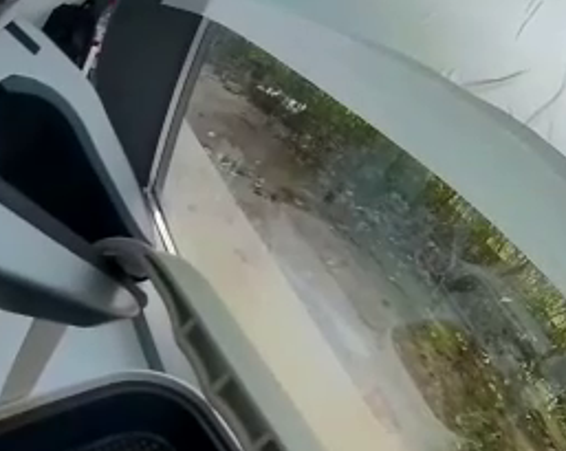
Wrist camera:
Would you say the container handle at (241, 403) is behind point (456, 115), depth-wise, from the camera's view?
no

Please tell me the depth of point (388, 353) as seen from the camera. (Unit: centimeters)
approximately 40.9 cm

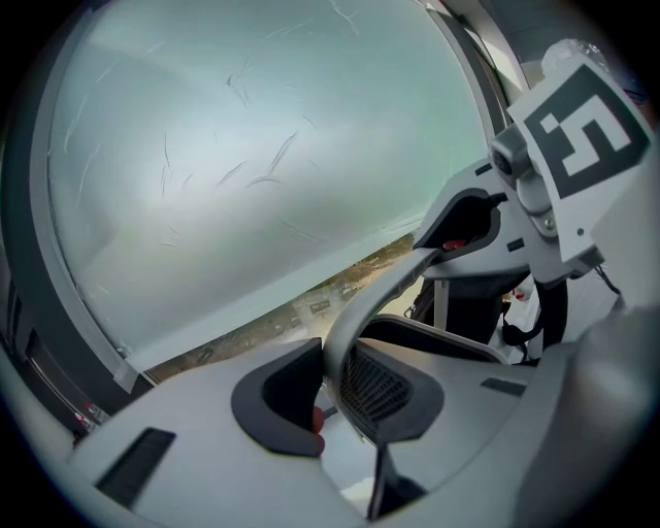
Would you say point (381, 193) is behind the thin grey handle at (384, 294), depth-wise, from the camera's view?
yes

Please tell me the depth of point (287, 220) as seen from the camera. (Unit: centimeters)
approximately 23.9 cm

